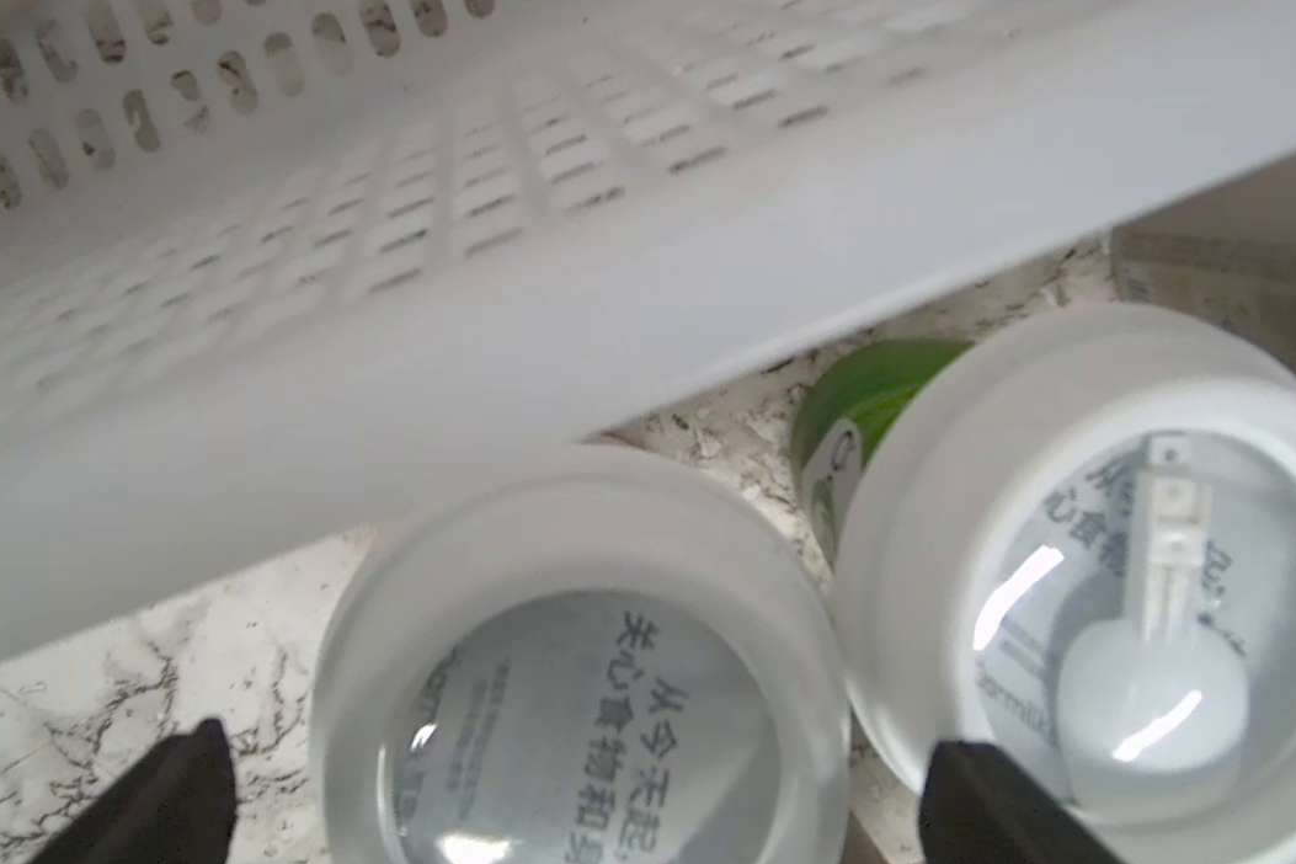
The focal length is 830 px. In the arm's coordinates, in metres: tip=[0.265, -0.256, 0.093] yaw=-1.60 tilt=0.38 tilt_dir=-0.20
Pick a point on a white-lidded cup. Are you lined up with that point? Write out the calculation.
White-lidded cup: pixel (672, 672)
Spot straight below the gripper: (572, 768)
Offset right in the picture ≈ 0.012 m
Offset up in the picture ≈ 0.010 m
Picture right, in the arm's axes = (cos(yaw), sin(yaw)) = (cos(-1.60), sin(-1.60)) = (-0.029, -1.000)
Picture up, in the arm's axes = (-sin(yaw), cos(yaw)) = (1.000, -0.029)
Move = offset right × picture right + offset up × picture up = 0.012 × (-0.029, -1.000) + 0.010 × (1.000, -0.029) = (0.010, -0.012) m
New position = tip + move = (0.265, -0.256) + (0.010, -0.012) = (0.275, -0.268) m
Length of the move = √(0.010² + (-0.012)²) = 0.016 m
Lined up (within 0.02 m)? 0.016 < 0.02, so yes
